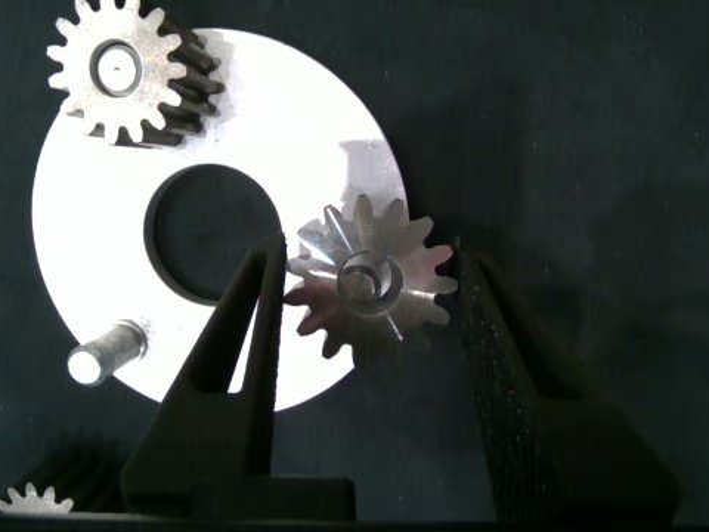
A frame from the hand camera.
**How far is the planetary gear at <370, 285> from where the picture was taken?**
119 millimeters

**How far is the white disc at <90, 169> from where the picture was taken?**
156 millimeters

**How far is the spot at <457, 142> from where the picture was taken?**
159 millimeters

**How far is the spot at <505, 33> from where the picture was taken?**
152 millimeters

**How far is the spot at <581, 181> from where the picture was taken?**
161 millimeters

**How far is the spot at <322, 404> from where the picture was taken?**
182 millimeters

